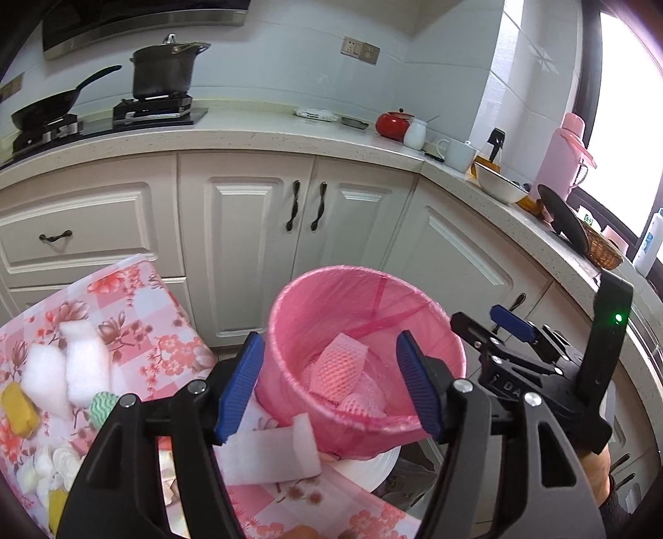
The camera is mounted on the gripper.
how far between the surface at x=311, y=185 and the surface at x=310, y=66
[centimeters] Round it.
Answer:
69
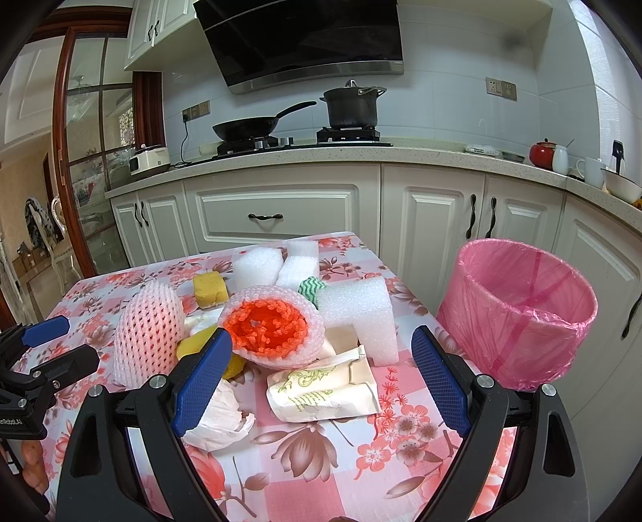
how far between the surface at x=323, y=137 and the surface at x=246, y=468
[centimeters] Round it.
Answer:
91
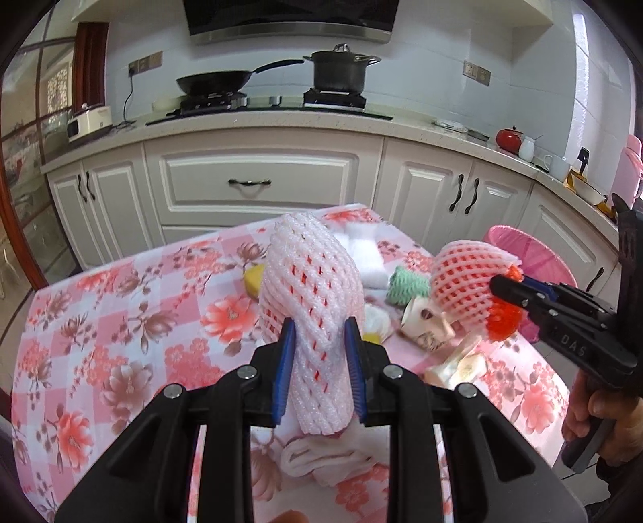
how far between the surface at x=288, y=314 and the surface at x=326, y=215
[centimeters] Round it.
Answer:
42
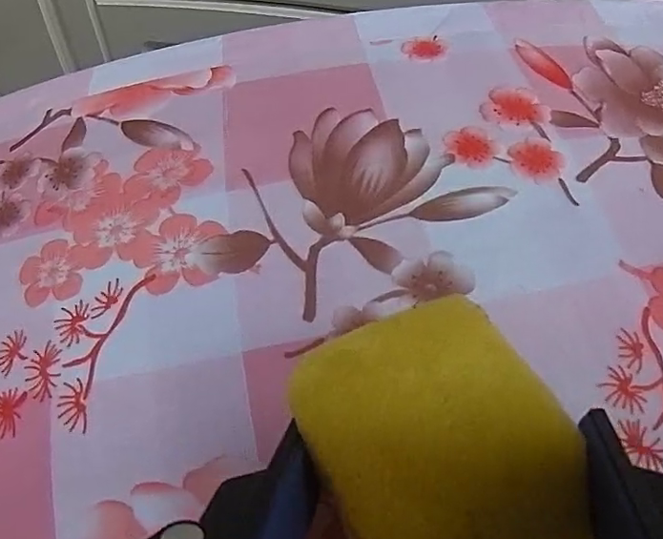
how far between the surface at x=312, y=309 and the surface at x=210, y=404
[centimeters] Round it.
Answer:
4
